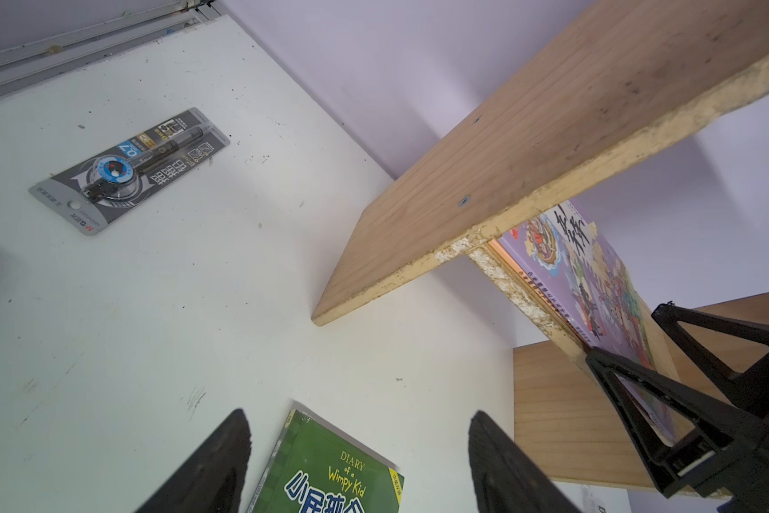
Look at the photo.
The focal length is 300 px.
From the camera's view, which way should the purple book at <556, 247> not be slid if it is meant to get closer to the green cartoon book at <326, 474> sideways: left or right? right
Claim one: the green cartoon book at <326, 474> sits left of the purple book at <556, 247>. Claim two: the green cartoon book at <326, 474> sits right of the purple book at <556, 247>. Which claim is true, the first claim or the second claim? the first claim
